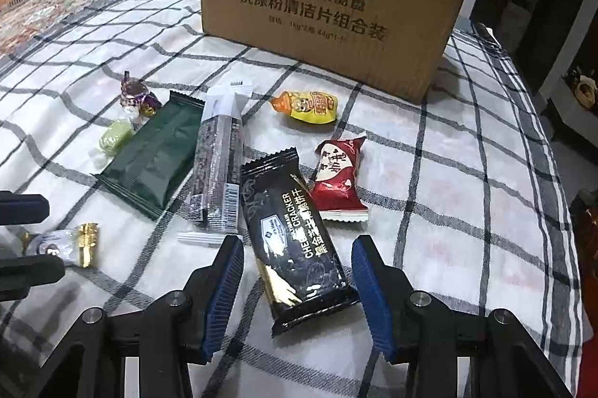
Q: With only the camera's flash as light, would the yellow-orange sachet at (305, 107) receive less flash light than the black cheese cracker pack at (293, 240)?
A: Yes
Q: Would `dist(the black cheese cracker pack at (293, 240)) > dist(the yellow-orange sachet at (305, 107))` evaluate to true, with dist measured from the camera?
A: No
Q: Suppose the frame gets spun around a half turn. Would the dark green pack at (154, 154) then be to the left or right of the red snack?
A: Right
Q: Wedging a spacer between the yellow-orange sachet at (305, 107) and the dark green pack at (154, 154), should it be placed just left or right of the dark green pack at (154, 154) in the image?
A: Right
